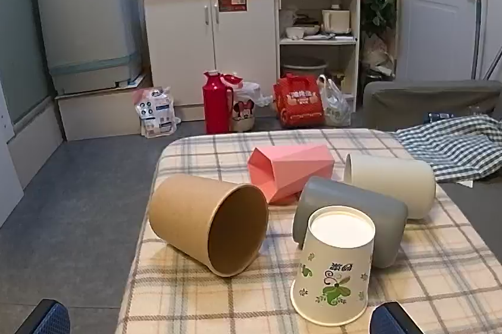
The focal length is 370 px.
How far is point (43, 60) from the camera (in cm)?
182.3
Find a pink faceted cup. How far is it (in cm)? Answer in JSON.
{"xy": [291, 171], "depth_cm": 42.5}
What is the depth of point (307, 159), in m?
0.435
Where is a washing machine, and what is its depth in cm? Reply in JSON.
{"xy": [87, 19], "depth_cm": 168.1}
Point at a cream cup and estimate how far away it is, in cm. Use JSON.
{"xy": [390, 176], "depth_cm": 36.8}
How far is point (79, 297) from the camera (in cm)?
102.8
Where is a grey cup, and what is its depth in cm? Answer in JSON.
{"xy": [387, 221], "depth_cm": 30.7}
